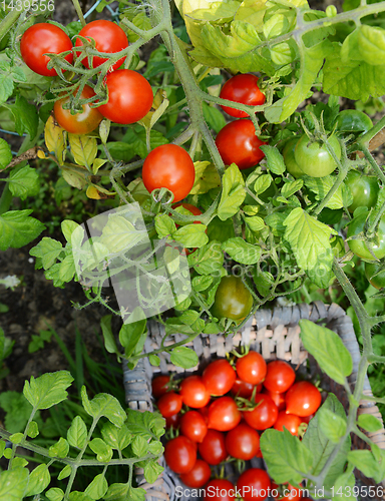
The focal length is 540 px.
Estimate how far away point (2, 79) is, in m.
0.312
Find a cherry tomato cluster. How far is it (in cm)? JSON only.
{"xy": [115, 82], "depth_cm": 31.6}
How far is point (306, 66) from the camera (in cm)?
26.3
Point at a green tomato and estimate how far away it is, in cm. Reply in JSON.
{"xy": [316, 156], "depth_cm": 29.7}
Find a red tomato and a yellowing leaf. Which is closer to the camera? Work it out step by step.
Red tomato: pixel (169, 170), depth ~ 31.6 cm
Yellowing leaf: pixel (55, 139), depth ~ 36.3 cm
Comparison: 31.6 < 36.3
Closer to the camera: red tomato
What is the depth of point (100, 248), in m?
0.311
